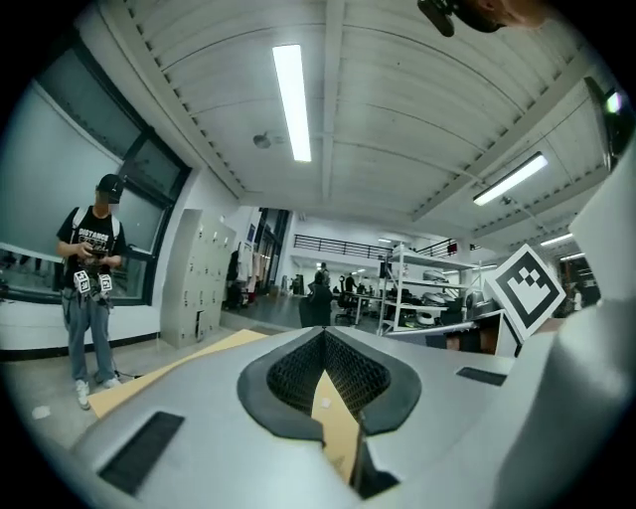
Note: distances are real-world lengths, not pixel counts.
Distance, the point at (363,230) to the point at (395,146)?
3.53 m

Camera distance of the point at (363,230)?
4.94 m

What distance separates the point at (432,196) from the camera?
2.16 m

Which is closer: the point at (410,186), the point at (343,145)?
the point at (343,145)

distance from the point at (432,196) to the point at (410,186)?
0.50 m

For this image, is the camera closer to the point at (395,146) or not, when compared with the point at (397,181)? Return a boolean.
true

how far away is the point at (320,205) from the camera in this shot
2.91 m

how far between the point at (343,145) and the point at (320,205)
1.36 m

